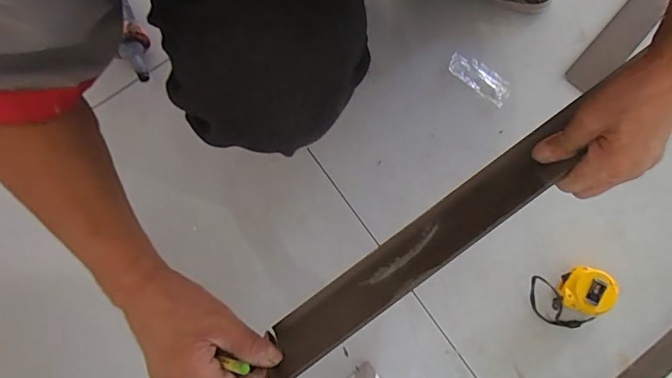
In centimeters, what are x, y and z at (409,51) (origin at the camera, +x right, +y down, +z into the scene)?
(11.8, -21.7, 66.2)

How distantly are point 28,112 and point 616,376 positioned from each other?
2.348ft

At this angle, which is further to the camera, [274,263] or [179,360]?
[274,263]

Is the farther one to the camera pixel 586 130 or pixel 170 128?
pixel 170 128

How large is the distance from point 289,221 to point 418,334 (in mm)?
239

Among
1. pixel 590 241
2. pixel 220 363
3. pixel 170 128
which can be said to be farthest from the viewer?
pixel 170 128

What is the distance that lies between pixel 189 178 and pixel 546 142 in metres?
0.519

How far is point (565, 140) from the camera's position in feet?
1.096

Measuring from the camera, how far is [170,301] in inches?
13.97

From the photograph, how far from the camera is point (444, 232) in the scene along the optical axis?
0.369m

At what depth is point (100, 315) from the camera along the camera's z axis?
526 millimetres

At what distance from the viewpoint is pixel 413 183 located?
25.14 inches

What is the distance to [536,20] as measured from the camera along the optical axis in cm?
65.3

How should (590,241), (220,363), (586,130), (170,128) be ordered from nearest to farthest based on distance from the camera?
(586,130) → (220,363) → (590,241) → (170,128)

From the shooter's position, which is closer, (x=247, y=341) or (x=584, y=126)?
(x=584, y=126)

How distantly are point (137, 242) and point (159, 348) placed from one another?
9.0 centimetres

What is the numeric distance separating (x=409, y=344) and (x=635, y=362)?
0.305 m

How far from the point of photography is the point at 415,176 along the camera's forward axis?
2.102 feet

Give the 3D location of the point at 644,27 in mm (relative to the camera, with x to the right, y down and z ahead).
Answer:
(490, -255, 623)

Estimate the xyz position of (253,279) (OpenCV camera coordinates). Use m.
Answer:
(-0.113, 0.127, 0.634)

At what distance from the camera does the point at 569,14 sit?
2.101ft

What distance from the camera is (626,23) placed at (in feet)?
2.050

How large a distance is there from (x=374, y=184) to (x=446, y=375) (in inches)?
11.02
